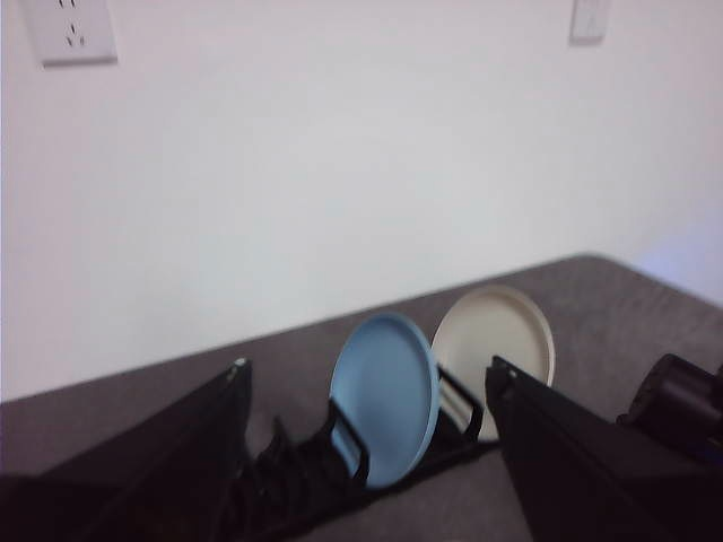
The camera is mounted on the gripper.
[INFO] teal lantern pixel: Teal lantern not found.
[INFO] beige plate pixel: 498,344
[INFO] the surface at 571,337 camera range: 87 centimetres.
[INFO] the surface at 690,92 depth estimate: 109 centimetres.
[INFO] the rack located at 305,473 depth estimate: 62 centimetres.
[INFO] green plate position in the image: Not visible.
